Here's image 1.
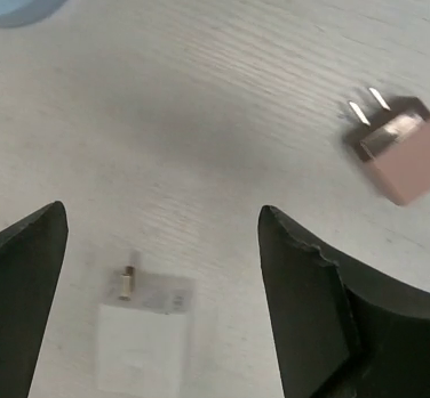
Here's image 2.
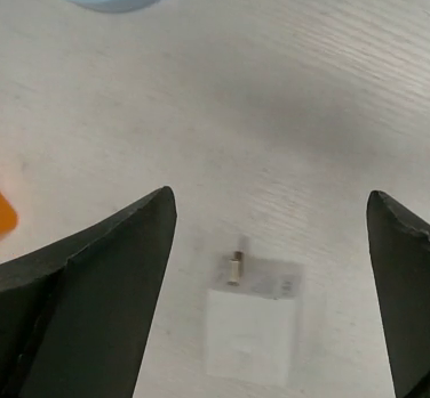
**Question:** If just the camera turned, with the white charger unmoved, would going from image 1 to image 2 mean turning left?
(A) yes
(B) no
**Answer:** A

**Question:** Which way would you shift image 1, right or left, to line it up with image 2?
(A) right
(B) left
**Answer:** A

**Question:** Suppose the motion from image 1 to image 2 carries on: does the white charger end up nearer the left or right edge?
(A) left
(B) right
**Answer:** B

